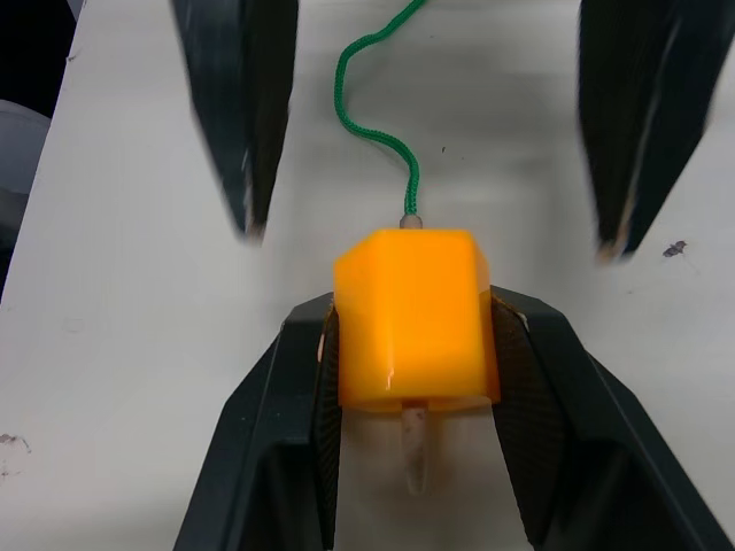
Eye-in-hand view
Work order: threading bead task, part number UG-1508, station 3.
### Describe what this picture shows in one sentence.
Black gripper jaws hold an orange-yellow block threaded on a green cord with a pale tip, above a white surface, with two dark pointed shapes at the top.

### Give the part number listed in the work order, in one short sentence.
The part number is UG-1508.

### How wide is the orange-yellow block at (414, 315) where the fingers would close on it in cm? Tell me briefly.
Maybe 2.8 cm.

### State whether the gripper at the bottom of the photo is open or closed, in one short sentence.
The gripper is closed on an orange-yellow block.

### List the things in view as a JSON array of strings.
["orange-yellow block", "green cord", "pale cord tip", "black gripper jaws", "two dark pointed shapes", "white surface", "greyish rounded object at the left edge"]

